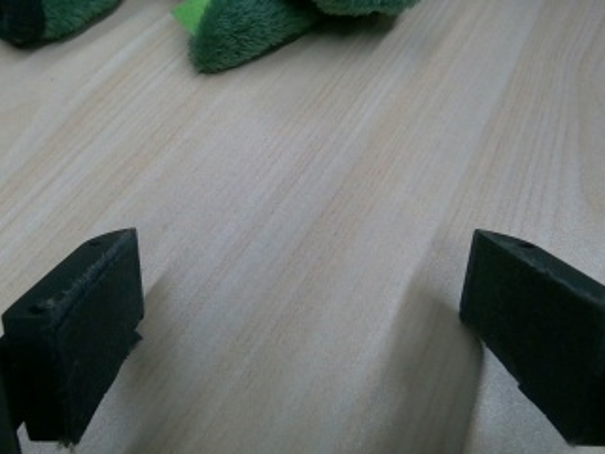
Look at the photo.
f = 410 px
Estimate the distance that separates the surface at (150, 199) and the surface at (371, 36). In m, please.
0.10 meters.

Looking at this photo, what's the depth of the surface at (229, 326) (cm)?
10 centimeters.

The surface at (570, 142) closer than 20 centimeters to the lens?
Yes.

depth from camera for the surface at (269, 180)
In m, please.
0.12 meters.

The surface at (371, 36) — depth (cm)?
15 centimeters.

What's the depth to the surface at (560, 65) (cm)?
15 centimeters.

